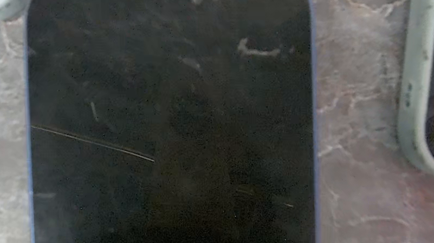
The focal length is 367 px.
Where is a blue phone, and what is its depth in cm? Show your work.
Position in the image: (169, 126)
Edge pixels: (31, 217), (315, 210)
Apparent size = sqrt((315 - 31)^2 + (217 - 210)^2) = 284 px
True size: about 6.5 cm
Depth = focal length * true size / apparent size = 367 * 6.5 / 284 = 8.4 cm
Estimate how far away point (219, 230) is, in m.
0.08
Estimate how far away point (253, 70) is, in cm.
8.4
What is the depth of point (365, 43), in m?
0.11
